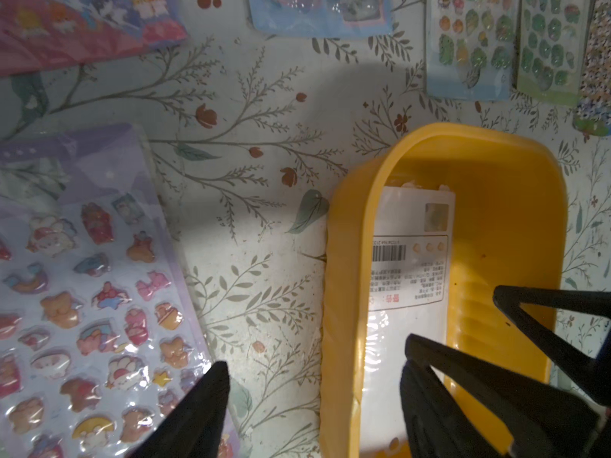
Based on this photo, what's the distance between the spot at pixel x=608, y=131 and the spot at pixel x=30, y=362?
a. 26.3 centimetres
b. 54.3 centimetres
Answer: b
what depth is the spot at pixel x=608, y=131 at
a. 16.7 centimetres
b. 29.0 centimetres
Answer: b
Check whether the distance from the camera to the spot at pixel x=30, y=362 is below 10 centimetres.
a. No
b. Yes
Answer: a
